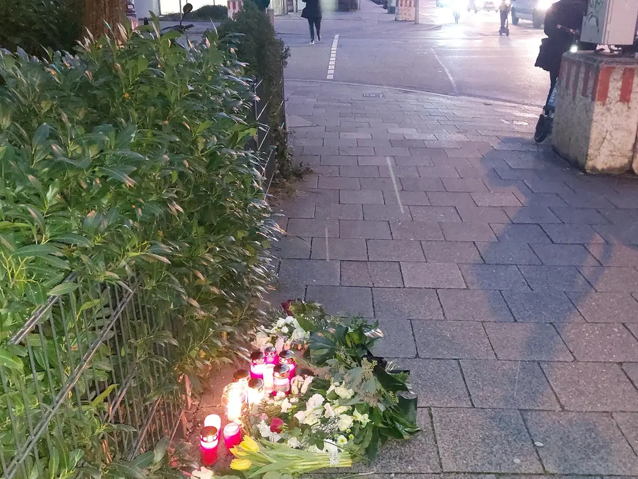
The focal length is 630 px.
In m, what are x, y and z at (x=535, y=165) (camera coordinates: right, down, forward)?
(2.53, -0.87, 7.25)

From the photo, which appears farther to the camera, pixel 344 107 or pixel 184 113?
pixel 344 107

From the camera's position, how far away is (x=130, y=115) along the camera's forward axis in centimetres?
239

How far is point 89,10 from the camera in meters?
4.82

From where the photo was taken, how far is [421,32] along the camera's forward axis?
25.7 metres

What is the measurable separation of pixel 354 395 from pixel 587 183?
4.77 meters

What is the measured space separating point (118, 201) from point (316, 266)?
2.86 metres

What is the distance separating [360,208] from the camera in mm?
6017

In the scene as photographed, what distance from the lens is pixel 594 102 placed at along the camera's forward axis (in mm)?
6490

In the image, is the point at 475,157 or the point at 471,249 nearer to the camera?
the point at 471,249

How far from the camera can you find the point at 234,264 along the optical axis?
2.91 meters

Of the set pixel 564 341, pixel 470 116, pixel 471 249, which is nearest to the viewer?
pixel 564 341

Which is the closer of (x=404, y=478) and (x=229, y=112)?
(x=404, y=478)

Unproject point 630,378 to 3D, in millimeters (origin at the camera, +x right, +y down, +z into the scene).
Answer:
(1677, 749, 3284)

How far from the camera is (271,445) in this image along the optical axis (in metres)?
2.78

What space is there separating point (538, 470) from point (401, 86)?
1133cm

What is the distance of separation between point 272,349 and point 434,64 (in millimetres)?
14278

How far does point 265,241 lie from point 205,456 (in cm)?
109

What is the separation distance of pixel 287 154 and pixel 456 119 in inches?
156

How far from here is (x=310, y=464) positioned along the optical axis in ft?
8.85

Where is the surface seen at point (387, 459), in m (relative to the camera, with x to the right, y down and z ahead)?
(0.31, 0.98, 2.79)

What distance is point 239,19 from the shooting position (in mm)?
6206

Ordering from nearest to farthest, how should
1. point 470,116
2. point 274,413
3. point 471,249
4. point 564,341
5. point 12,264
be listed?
1. point 12,264
2. point 274,413
3. point 564,341
4. point 471,249
5. point 470,116
